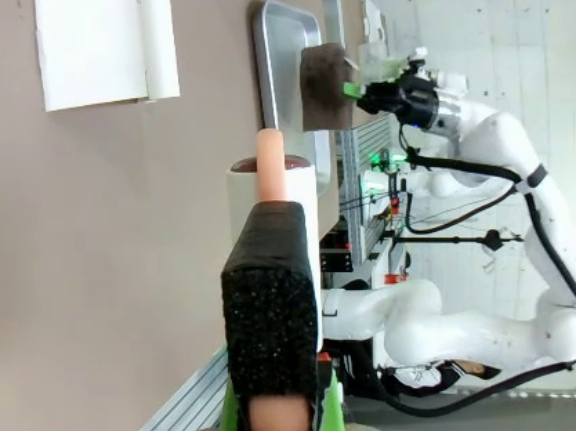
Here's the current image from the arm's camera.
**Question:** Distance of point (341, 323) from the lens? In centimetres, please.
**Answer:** 107.1 cm

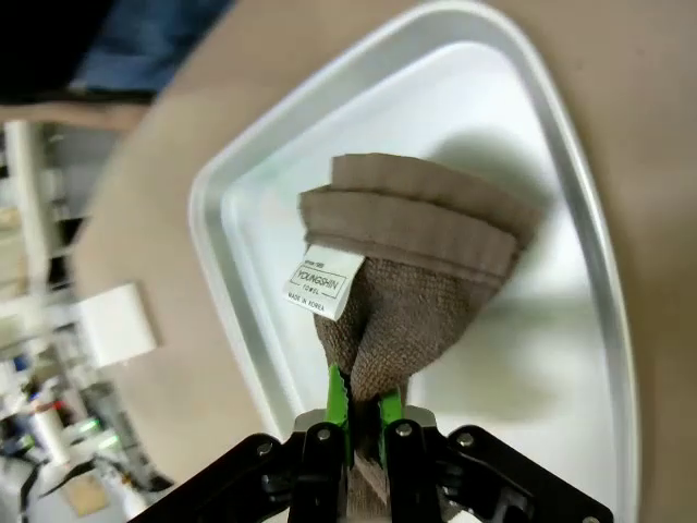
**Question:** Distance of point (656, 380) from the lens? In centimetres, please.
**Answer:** 15.7 cm

